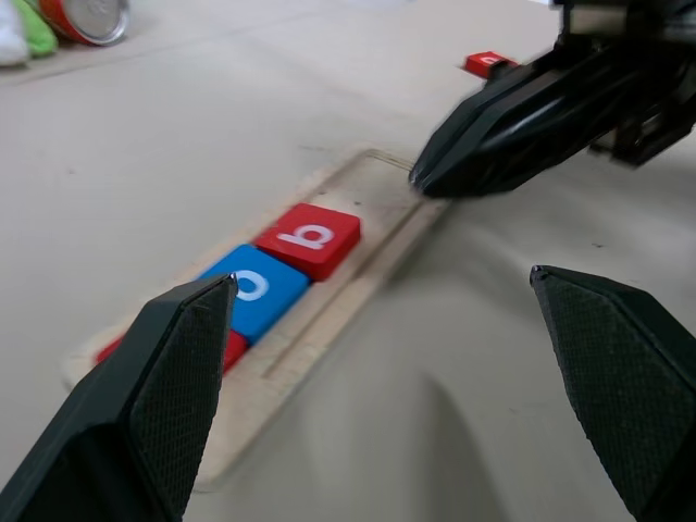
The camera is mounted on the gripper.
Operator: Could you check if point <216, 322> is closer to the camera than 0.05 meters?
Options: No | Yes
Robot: No
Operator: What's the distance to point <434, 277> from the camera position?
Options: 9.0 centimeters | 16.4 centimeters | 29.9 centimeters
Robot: 16.4 centimeters
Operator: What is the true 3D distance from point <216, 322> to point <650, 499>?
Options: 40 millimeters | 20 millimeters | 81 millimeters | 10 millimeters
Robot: 81 millimeters
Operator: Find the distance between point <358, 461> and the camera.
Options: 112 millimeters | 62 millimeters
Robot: 112 millimeters
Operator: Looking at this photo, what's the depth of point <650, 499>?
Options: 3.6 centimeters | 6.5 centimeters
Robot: 6.5 centimeters
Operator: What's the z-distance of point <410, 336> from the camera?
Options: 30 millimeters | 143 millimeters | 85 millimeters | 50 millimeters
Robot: 143 millimeters
